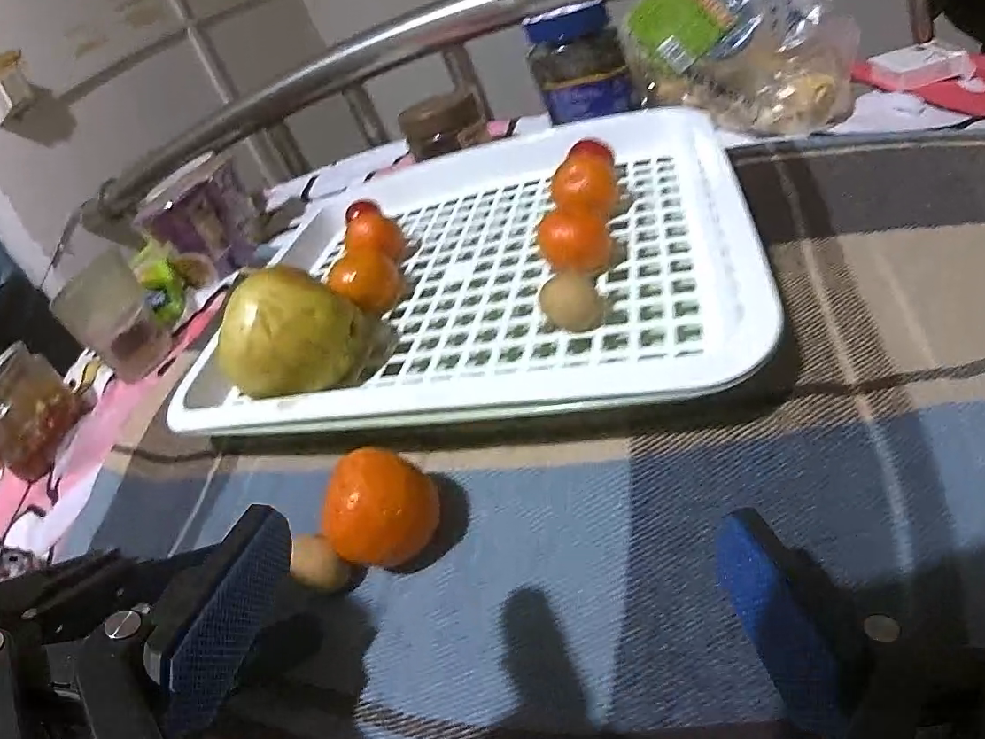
Prompt: open gripper how much for the big orange mandarin @ <380, 512>? Tell me briefly.
Response: 4.2 cm, roughly.

Prompt: Depth estimate for the plastic bag, please. Tell me briefly.
Response: The camera is 30.9 cm from the plastic bag.

Prompt: Could you check which is nearer to the camera, the big orange mandarin @ <380, 512> or the white slotted tray? Tell me briefly.
Response: Looks like the big orange mandarin.

